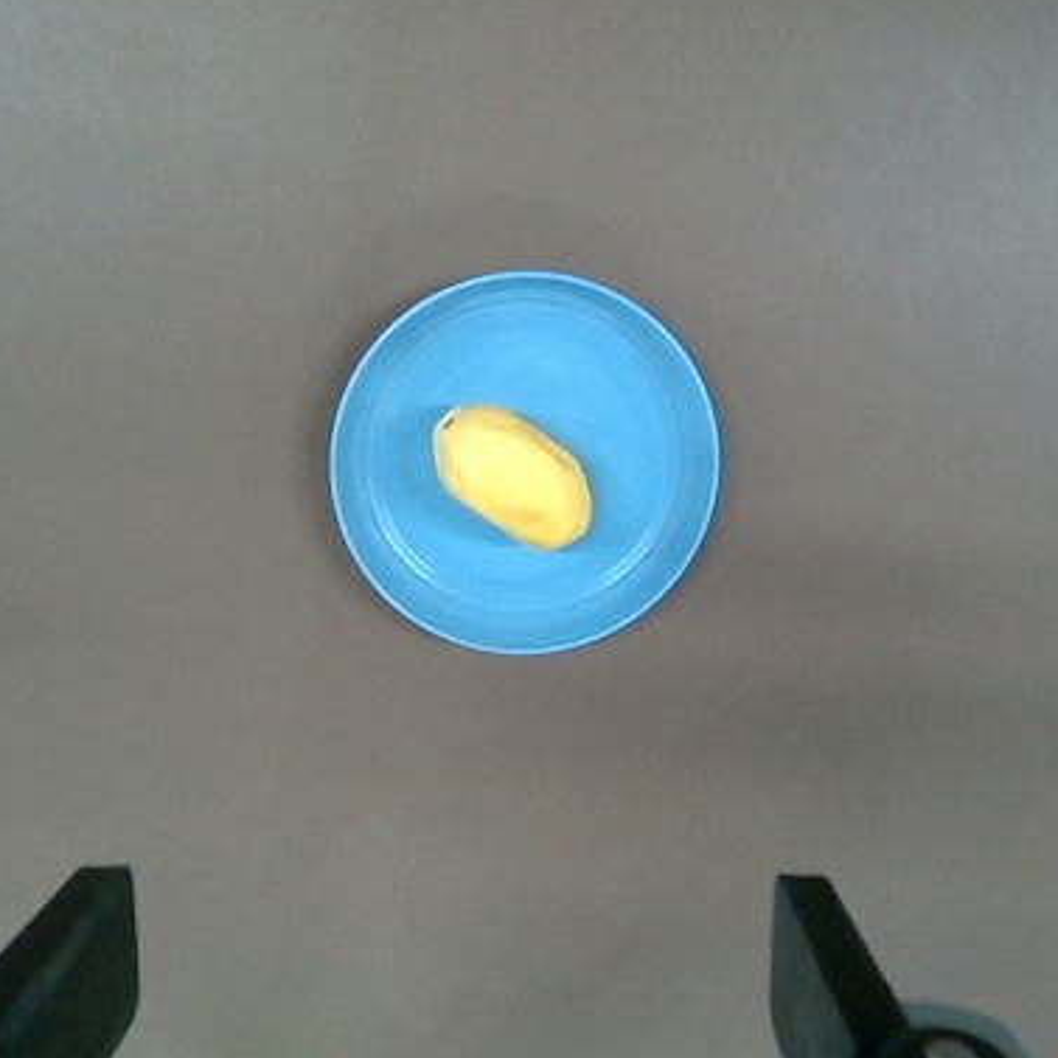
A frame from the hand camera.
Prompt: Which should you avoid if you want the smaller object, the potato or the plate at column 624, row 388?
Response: The plate.

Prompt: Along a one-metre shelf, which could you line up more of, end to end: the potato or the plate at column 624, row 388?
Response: The potato.

